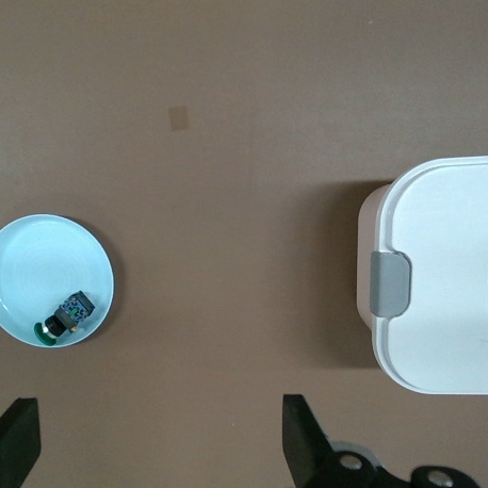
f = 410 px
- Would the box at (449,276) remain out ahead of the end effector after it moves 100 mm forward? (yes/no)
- yes
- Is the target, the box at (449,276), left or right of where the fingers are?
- right
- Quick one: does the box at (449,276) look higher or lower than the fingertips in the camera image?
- higher
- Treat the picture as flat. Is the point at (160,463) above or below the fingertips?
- below
